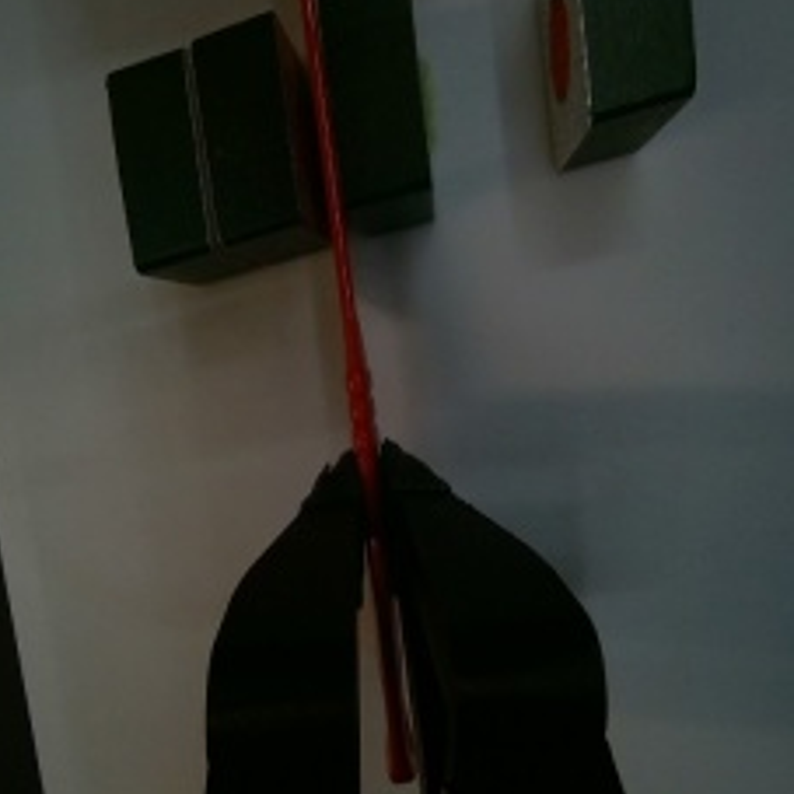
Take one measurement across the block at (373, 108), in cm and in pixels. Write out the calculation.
Physical size ~ 2.0 cm
Endpoints: (332, 113), (422, 103)
Apparent size = sqrt((422 - 332)**2 + (113 - 103)**2) = 91 px
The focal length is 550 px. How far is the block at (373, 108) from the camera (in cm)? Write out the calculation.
Distance from the camera = focal length * physical size / apparent size = 550 * 2.0 / 91 = 12.1 cm
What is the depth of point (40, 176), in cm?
18.0
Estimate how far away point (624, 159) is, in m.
0.149
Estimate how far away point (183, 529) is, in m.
0.183
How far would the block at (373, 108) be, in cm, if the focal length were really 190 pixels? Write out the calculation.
Distance from the camera = focal length * physical size / apparent size = 190 * 2.0 / 91 = 4.2 cm
